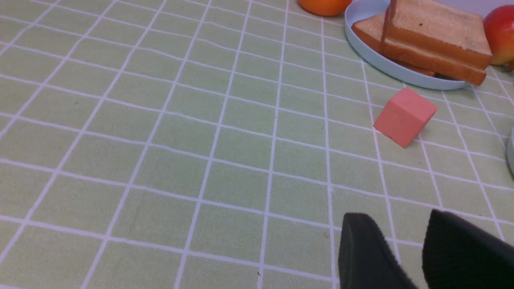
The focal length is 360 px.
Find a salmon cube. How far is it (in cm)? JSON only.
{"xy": [403, 117], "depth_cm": 31.0}
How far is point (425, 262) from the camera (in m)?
0.114
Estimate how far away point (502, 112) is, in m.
0.401
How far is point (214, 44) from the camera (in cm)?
37.2
